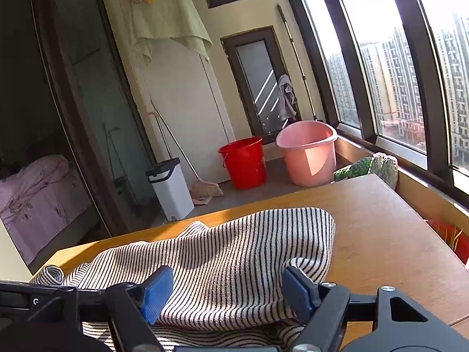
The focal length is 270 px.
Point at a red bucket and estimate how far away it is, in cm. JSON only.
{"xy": [242, 156], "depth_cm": 192.4}
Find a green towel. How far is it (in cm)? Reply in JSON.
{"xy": [169, 16], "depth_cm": 153.5}
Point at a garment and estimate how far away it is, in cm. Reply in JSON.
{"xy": [287, 102], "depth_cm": 205.0}
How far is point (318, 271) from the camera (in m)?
0.156
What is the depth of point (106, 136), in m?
1.959
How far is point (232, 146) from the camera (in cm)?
215.7
